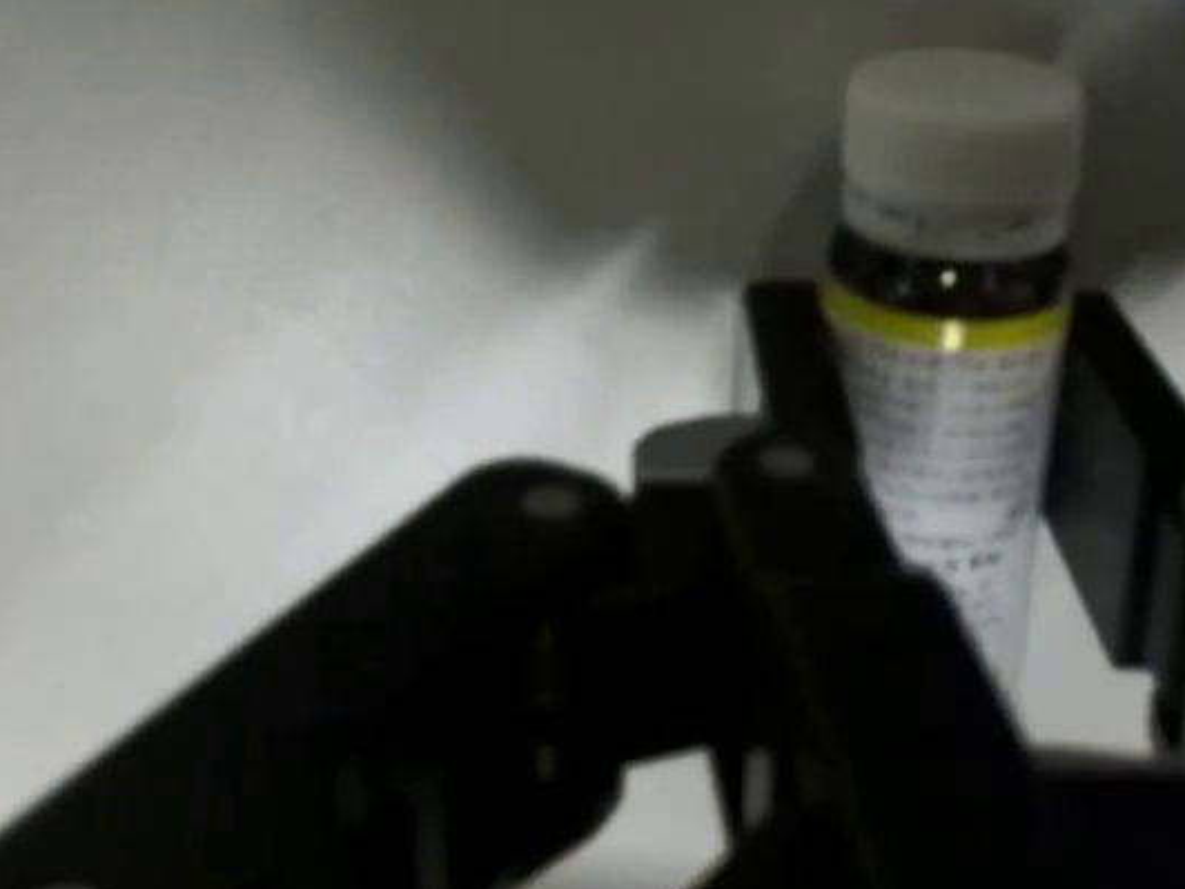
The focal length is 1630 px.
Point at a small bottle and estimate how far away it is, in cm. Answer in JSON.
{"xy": [947, 266], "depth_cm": 14.8}
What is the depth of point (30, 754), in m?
0.18
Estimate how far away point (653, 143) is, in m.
0.17
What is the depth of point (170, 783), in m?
0.09
